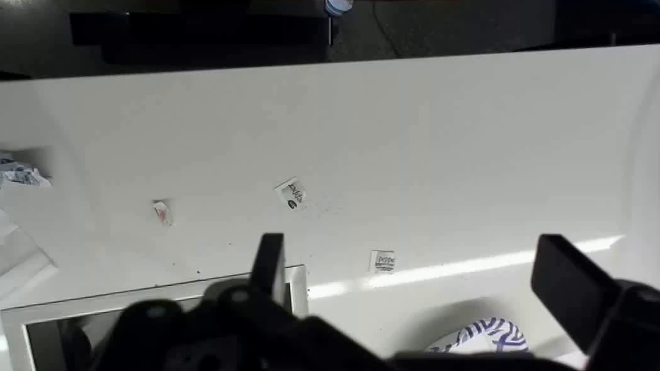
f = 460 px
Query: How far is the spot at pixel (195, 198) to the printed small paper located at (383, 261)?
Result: 21.6 centimeters
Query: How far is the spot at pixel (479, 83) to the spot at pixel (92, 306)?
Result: 45.8 centimeters
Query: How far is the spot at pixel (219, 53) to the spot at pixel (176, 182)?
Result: 91.4 centimeters
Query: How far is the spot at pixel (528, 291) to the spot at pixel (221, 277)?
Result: 37.5 centimeters
